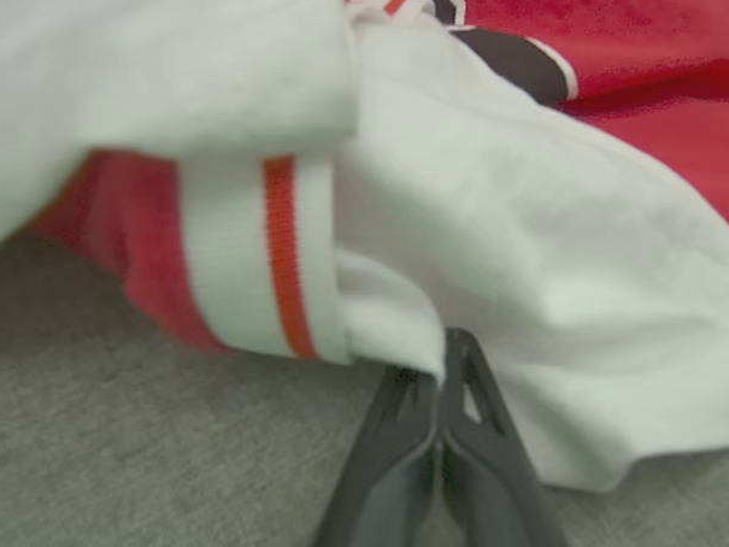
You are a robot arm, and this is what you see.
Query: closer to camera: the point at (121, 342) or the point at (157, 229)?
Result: the point at (157, 229)
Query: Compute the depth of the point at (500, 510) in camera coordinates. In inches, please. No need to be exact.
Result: approx. 3 inches
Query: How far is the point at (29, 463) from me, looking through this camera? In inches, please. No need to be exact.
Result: approx. 4 inches
